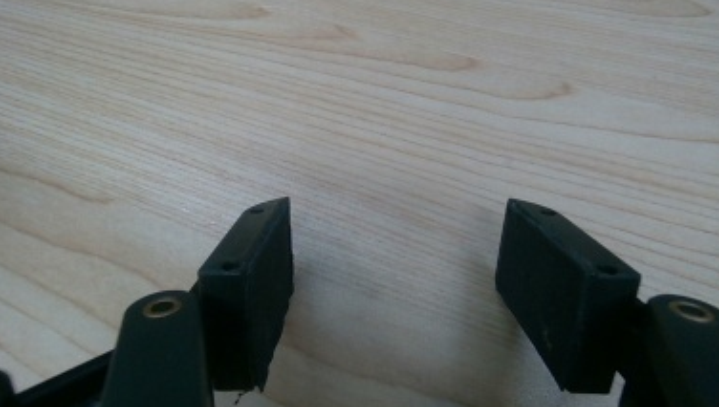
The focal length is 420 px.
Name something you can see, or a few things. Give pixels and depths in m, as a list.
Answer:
- bare wooden table (429, 100): 0.144 m

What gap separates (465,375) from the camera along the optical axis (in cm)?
9.8

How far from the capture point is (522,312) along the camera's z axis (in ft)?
0.281

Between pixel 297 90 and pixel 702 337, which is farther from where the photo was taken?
pixel 297 90

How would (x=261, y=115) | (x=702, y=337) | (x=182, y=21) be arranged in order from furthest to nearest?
(x=182, y=21)
(x=261, y=115)
(x=702, y=337)

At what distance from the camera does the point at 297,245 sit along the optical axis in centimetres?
11.6

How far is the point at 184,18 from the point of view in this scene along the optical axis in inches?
6.58

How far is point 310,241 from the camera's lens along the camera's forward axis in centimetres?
11.6

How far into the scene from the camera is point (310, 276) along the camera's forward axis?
0.365 feet

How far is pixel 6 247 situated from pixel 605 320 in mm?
148

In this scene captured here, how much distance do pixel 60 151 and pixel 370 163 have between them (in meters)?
0.100

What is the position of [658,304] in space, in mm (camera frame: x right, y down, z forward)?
(46, 16, 63)

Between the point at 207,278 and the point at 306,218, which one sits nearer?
the point at 207,278

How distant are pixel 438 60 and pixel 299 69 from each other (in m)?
0.051

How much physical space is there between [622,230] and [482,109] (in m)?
0.056

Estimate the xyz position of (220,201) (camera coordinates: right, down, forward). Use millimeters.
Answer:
(-41, -1, 123)

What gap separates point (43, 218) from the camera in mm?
120

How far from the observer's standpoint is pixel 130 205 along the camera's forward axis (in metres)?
0.122
